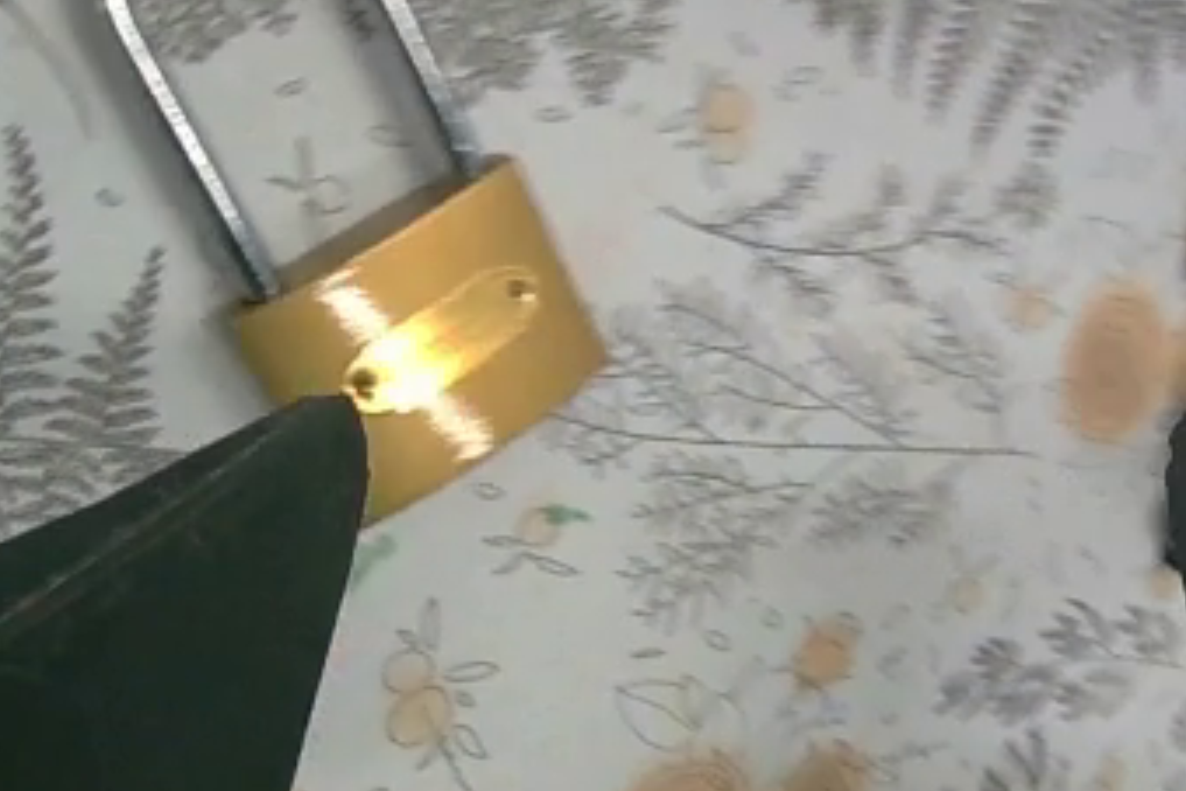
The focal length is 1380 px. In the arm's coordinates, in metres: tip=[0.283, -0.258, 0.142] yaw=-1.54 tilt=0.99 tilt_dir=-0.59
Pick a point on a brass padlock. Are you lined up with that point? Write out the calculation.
Brass padlock: pixel (439, 313)
Going straight down, the gripper lands at: (351, 321)
Gap right in the picture ≈ 0.015 m
Gap up in the picture ≈ 0.000 m
Picture right, in the arm's axes = (cos(yaw), sin(yaw)) = (cos(-1.54), sin(-1.54)) = (0.031, -1.000)
Picture up, in the arm's axes = (-sin(yaw), cos(yaw)) = (1.000, 0.031)
Move = gap right × picture right + gap up × picture up = 0.015 × (0.031, -1.000) + 0.000 × (1.000, 0.031) = (0.000, -0.015) m
Goal = tip + move = (0.283, -0.258) + (0.000, -0.015) = (0.283, -0.273) m
Length of the move = √(0.000² + (-0.015)²) = 0.015 m
Lined up (within 0.02 m)? 0.015 < 0.02, so yes
